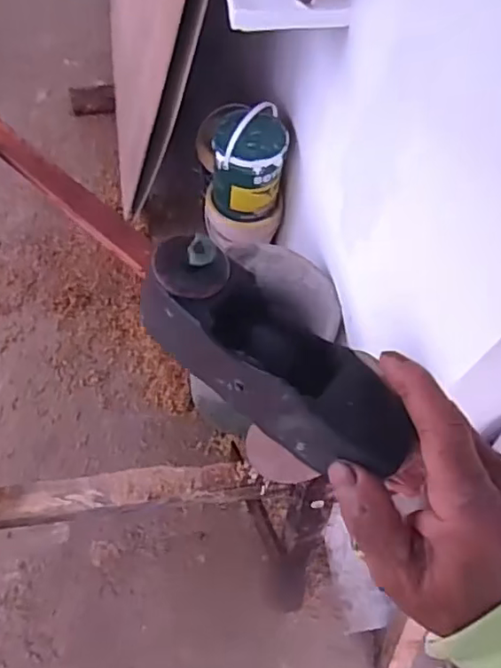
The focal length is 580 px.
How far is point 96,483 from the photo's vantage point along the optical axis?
0.881m

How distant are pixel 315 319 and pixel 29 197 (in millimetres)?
1024

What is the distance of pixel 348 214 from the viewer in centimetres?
109.3

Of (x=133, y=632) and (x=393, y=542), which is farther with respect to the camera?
(x=133, y=632)

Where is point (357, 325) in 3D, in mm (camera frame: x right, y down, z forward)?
(200, -17, 1089)

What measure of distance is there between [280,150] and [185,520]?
0.875 meters

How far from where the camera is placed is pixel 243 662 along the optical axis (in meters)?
1.209

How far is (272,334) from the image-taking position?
27.5 centimetres

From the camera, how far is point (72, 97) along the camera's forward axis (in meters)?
1.830

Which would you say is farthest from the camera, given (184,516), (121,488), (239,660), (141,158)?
(141,158)

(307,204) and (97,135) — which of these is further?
(97,135)

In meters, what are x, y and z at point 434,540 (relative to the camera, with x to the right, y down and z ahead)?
(0.078, 0.088, 0.248)

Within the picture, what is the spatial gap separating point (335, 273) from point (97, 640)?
2.931ft

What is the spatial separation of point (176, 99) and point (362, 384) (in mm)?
1150

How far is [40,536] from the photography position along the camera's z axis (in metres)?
1.281

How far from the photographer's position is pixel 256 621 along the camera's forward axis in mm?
1239

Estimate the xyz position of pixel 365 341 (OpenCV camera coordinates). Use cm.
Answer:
(20.9, 1.3, 106.0)

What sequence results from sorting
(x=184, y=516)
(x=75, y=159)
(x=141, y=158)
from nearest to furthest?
(x=184, y=516) → (x=141, y=158) → (x=75, y=159)

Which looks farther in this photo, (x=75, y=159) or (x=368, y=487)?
(x=75, y=159)

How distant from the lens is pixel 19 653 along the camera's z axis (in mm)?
1181

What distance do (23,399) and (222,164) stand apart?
29.32 inches

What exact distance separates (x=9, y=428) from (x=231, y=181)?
2.610ft

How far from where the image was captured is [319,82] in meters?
1.211
